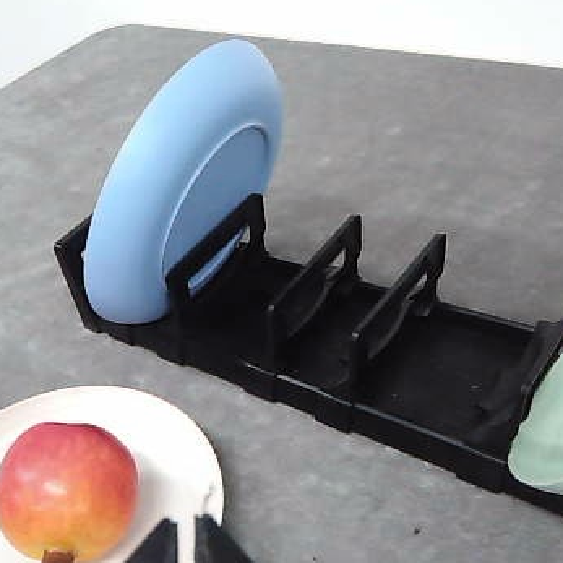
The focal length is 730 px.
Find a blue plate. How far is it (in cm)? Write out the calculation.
Location: (200, 148)
Opposite edges: (88, 295), (270, 67)
Size in pixels = sqrt((270 - 88)^2 + (295 - 67)^2) = 292 px
True size ≈ 18.2 cm
Distance from the camera = focal length * true size / size in pixels = 730 * 18.2 / 292 = 45.5 cm
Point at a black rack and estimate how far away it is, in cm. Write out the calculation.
Location: (432, 377)
Opposite edges: (349, 430), (425, 245)
Size in pixels = sqrt((425 - 349)^2 + (430 - 245)^2) = 200 px
True size ≈ 12.2 cm
Distance from the camera = focal length * true size / size in pixels = 730 * 12.2 / 200 = 44.5 cm
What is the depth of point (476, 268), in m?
0.53
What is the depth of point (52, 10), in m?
1.13
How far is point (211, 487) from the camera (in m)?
0.42
